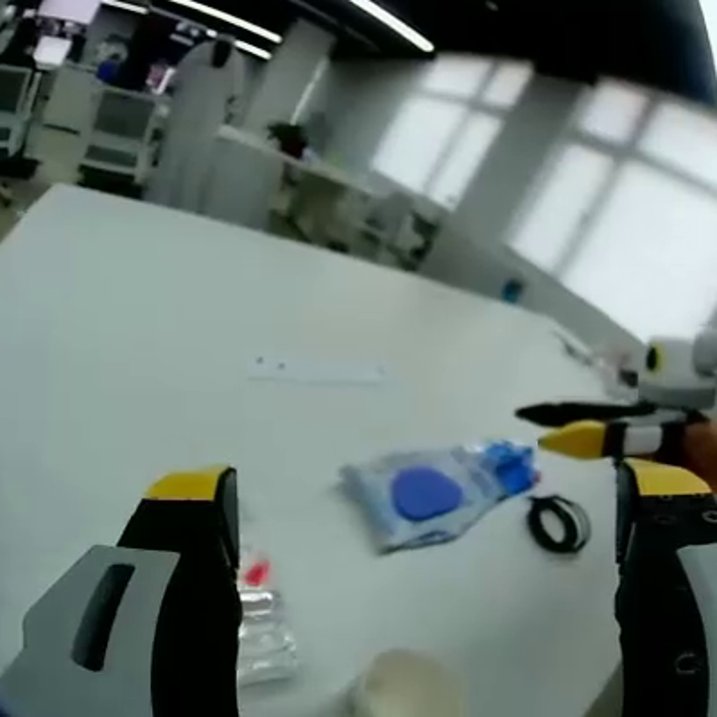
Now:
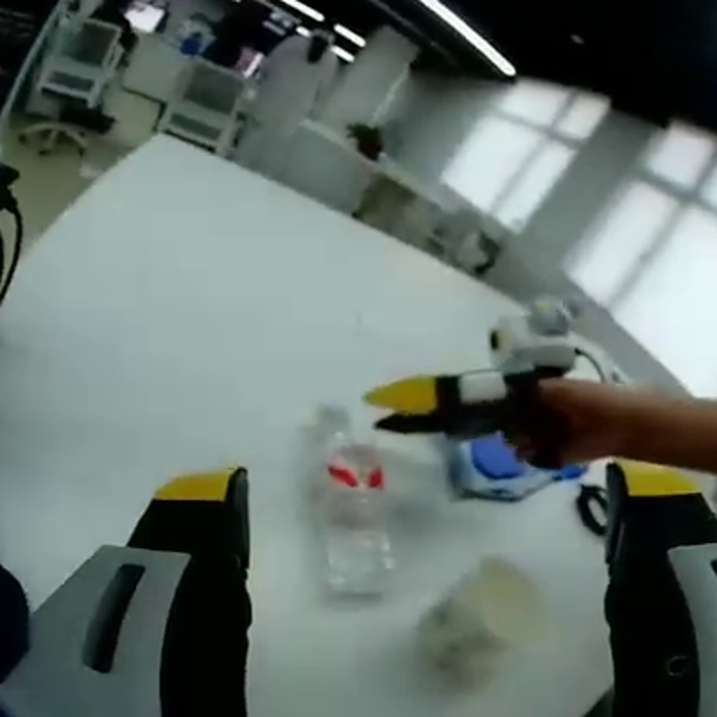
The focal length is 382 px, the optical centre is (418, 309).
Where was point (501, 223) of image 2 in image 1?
[434, 202]
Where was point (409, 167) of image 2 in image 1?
[335, 160]
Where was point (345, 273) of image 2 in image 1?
[248, 305]
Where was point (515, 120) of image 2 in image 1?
[438, 97]
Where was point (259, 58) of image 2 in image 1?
[169, 72]
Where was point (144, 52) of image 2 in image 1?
[60, 85]
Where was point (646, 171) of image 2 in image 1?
[578, 131]
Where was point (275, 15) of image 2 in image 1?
[181, 26]
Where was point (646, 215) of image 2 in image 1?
[583, 176]
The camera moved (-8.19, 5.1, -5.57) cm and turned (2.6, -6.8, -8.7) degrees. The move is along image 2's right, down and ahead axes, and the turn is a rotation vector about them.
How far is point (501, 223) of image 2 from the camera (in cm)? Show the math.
Match in image 1: (434, 202)
Lens distortion: small
With the camera's turn undone = (434, 202) rotated by (-2.6, 6.8, 8.7) degrees = (494, 226)
Shift in x = 494 - 501 = -7 px, too small to triangulate
Depth by eye ≈ 367.9 cm
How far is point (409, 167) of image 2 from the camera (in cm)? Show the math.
Match in image 1: (335, 160)
Lens distortion: too large to triangulate
Depth by eye ≈ 519.4 cm
